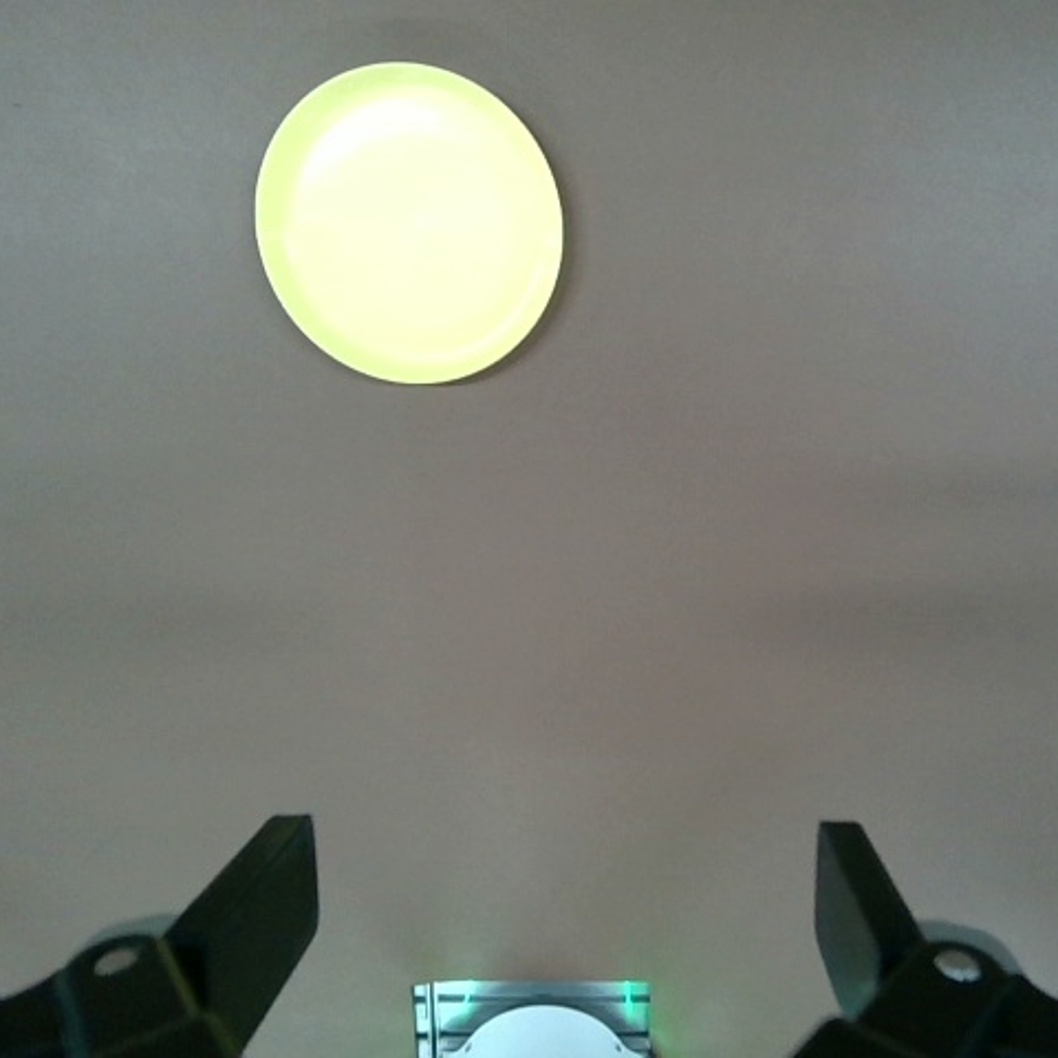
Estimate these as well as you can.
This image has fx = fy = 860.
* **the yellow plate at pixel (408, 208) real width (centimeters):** 18.4
